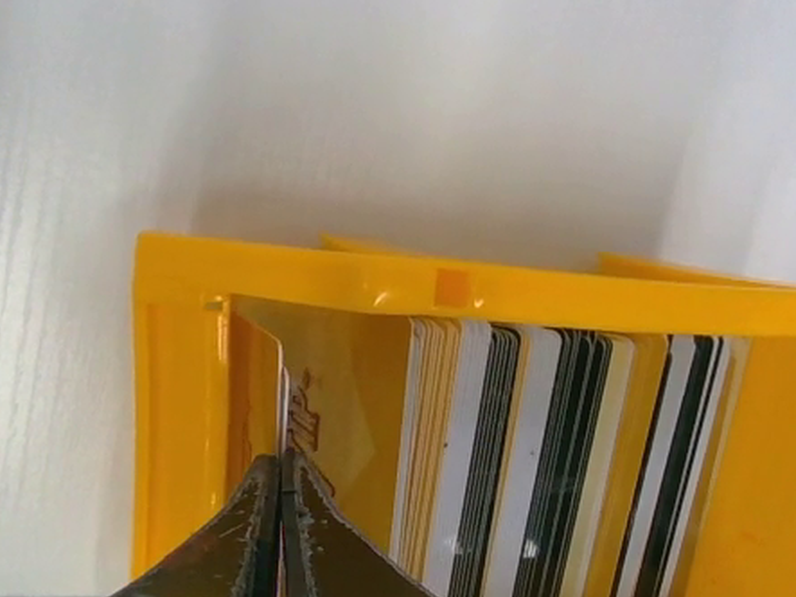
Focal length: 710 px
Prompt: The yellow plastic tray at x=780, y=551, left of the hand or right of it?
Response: Right.

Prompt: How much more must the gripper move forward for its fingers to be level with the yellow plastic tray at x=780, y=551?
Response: 13 mm.

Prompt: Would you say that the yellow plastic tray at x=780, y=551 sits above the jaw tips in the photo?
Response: No.

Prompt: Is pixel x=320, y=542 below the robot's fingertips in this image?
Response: Yes.

